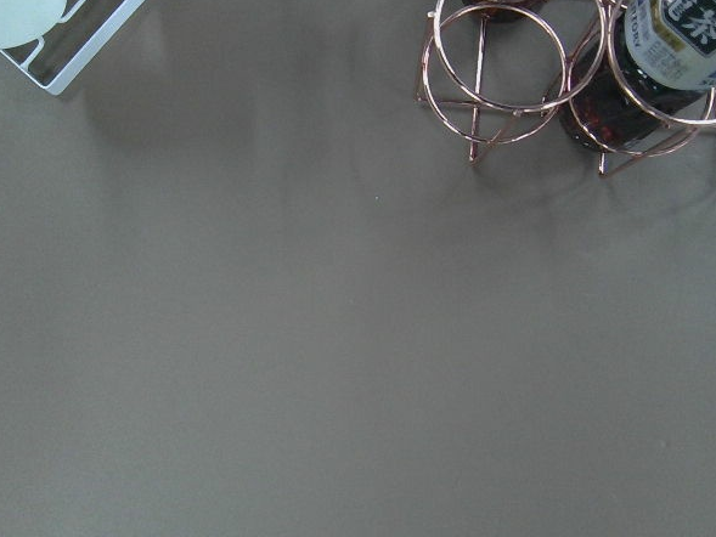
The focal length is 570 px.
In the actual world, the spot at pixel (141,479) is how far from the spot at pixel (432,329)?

22.7cm

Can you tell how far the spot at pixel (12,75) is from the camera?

41.2cm

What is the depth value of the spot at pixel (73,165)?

40.7cm

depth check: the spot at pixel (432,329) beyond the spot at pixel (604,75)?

yes

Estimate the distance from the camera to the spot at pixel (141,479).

39.2cm

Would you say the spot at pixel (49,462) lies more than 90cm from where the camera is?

no

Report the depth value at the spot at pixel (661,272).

39.3cm

